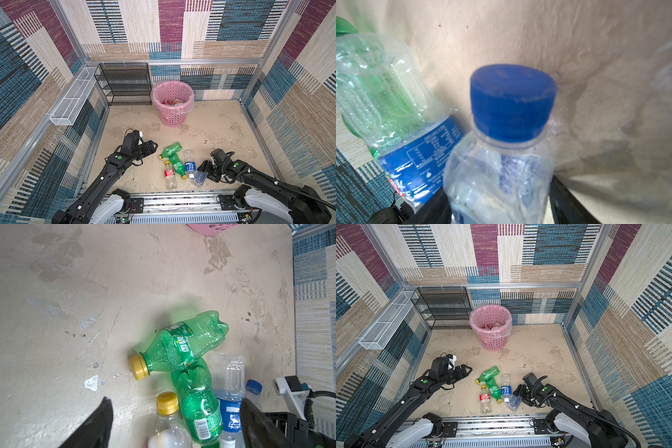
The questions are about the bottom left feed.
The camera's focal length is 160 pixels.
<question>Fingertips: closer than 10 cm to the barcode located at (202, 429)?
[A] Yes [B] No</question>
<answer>[B] No</answer>
